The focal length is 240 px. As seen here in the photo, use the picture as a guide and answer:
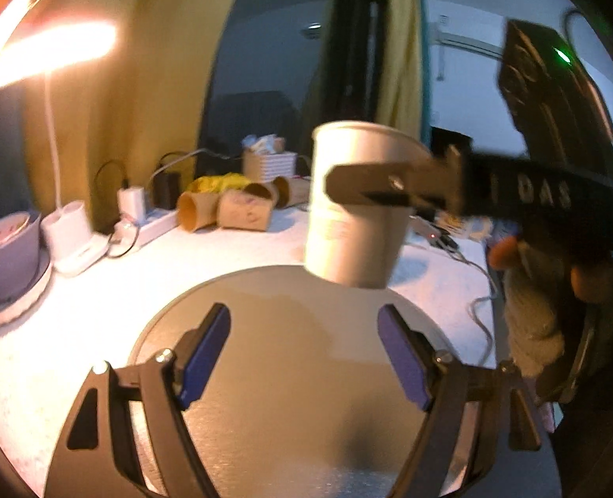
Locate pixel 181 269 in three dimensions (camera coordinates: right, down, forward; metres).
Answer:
(-0.166, 0.028, 0.290)

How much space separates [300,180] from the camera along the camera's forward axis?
539 millimetres

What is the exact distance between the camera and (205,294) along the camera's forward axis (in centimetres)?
25.1

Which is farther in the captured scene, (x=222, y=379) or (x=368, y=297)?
(x=368, y=297)

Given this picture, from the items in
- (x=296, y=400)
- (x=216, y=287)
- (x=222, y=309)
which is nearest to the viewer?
(x=222, y=309)

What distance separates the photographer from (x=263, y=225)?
40.2 centimetres

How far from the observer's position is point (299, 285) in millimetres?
291

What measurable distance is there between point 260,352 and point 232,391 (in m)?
0.046

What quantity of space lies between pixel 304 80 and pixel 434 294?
109.1cm

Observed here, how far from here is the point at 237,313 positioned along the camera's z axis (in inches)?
9.22

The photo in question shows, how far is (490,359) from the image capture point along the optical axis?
195mm

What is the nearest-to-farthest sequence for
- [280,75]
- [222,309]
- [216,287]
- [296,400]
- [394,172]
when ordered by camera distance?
[394,172] → [222,309] → [296,400] → [216,287] → [280,75]

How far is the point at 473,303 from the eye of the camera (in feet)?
0.948

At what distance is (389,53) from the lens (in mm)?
831

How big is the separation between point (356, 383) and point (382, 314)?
0.103m

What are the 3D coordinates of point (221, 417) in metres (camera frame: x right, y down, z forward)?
(-0.060, 0.120, 0.134)

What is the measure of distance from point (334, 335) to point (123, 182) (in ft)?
1.283

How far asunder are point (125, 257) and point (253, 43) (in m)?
0.748

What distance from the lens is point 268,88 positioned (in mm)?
738

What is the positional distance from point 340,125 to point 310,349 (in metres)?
0.181

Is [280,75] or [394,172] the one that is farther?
[280,75]

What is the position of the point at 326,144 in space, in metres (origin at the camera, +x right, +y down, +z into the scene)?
(0.010, -0.053, 0.116)

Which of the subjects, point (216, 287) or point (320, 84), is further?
point (320, 84)
